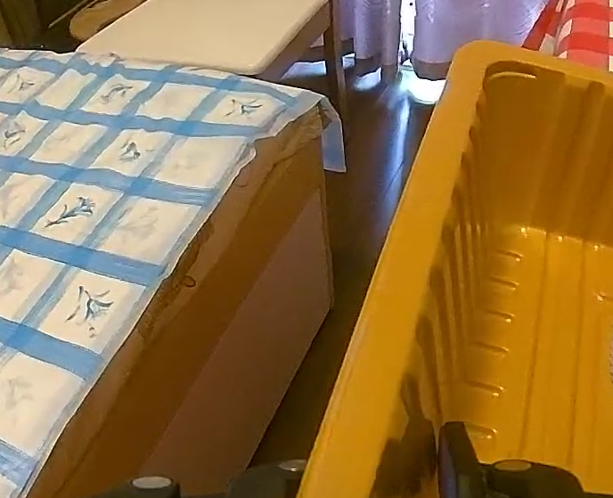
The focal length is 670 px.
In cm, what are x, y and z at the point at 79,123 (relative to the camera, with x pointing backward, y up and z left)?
(-88.0, 17.4, 31.9)

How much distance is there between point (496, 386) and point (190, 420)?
62.7 centimetres

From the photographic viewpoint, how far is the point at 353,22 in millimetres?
1652

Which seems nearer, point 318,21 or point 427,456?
point 427,456

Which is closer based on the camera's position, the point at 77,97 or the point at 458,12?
the point at 77,97

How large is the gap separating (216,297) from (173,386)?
0.120 m

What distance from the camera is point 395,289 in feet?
0.472

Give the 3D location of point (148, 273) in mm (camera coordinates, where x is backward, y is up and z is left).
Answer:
(-664, -24, 162)

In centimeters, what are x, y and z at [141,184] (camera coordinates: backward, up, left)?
(-76.8, 7.6, 19.6)

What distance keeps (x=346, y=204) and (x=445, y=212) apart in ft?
4.195

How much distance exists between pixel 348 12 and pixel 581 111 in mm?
1513

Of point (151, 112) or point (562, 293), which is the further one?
point (151, 112)

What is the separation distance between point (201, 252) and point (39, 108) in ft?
1.357

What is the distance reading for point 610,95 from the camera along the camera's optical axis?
0.215 m

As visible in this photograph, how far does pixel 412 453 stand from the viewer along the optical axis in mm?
134

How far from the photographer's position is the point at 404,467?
5.01 inches

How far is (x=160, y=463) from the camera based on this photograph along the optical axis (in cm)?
72.2

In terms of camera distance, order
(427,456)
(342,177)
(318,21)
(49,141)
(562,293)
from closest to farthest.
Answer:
(427,456)
(562,293)
(49,141)
(318,21)
(342,177)

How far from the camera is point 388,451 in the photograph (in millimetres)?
116

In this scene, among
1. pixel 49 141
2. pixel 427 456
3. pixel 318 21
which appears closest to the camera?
pixel 427 456

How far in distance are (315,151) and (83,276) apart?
1.339 feet

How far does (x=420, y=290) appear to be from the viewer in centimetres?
14.4

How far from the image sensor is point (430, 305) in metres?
0.149
